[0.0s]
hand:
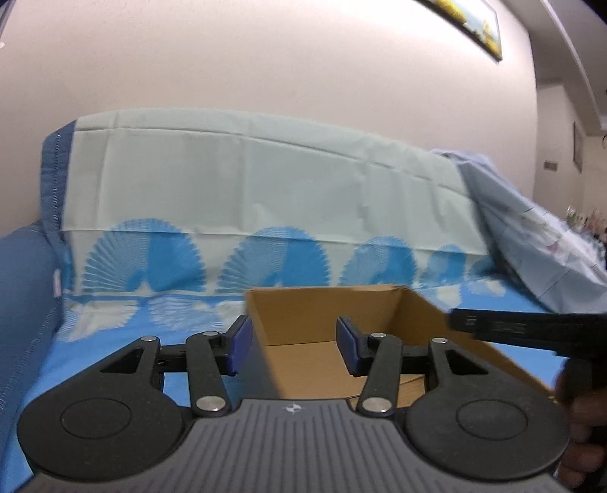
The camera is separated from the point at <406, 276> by 80 centimetres.
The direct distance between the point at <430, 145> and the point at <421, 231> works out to 42 centimetres.
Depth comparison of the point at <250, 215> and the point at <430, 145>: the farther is the point at <430, 145>.
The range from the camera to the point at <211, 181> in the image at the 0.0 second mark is 57 centimetres.
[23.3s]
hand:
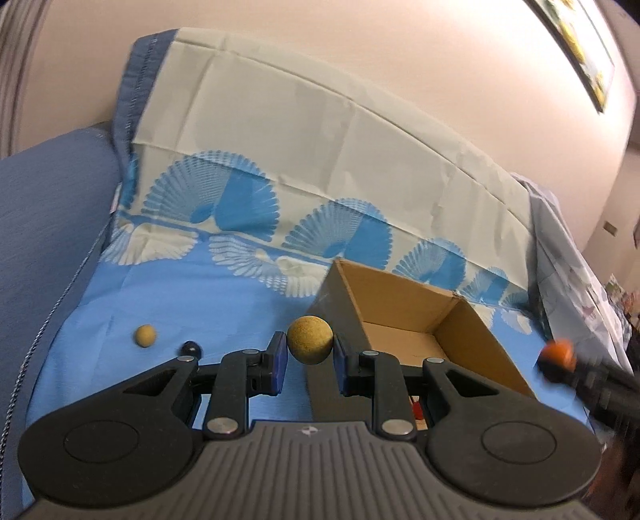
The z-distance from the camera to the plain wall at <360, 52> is 62 centimetres.
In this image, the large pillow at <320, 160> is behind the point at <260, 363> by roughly 48 centimetres.
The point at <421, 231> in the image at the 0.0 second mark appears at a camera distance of 81 centimetres.
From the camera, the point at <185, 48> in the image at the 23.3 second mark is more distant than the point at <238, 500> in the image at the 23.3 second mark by 38 centimetres.
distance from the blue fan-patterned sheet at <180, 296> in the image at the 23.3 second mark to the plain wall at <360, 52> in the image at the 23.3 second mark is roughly 72 centimetres
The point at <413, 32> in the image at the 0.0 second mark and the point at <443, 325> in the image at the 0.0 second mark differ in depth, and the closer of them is the point at <443, 325> in the image at the 0.0 second mark.
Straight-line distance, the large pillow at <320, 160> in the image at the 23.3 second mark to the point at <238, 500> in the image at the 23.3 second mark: 61 centimetres.
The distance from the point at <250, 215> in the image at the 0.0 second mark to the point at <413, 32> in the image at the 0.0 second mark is 106 centimetres.
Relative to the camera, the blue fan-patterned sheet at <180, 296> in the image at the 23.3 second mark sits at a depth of 41 centimetres.
